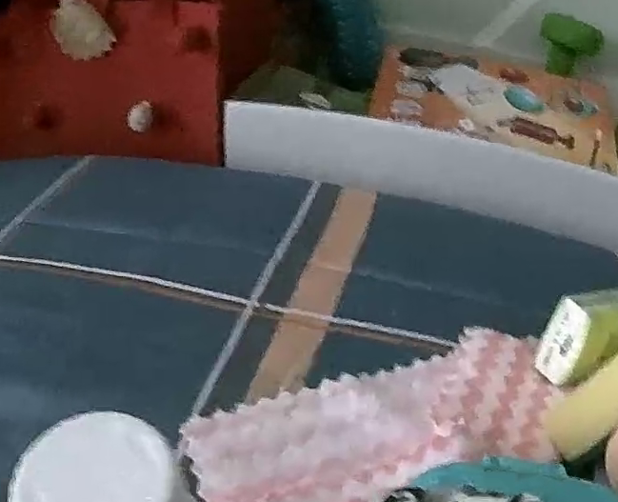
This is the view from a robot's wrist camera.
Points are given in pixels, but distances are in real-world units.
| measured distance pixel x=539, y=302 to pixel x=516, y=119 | 238 mm |
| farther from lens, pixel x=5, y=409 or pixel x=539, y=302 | pixel x=539, y=302 |
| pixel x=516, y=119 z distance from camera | 520 mm |
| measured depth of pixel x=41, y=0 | 484 mm |
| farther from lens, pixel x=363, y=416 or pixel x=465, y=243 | pixel x=465, y=243 |
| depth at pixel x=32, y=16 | 481 mm |
